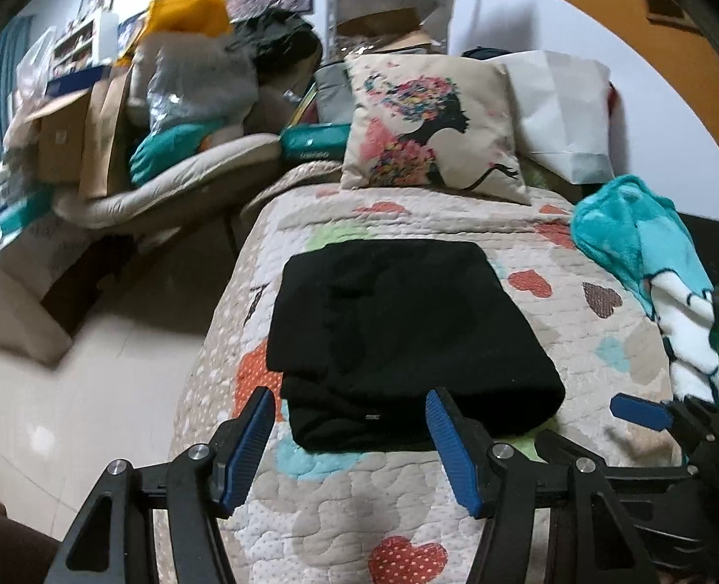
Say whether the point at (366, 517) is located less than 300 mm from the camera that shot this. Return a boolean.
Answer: True
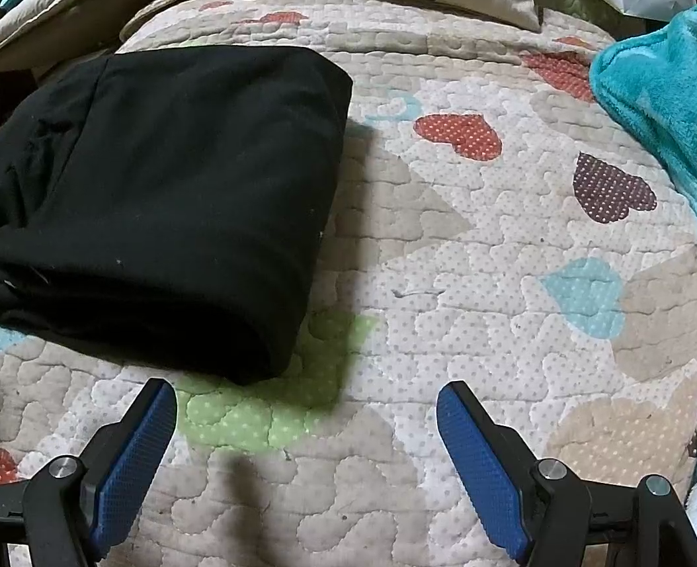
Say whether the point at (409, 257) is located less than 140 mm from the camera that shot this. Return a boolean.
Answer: False
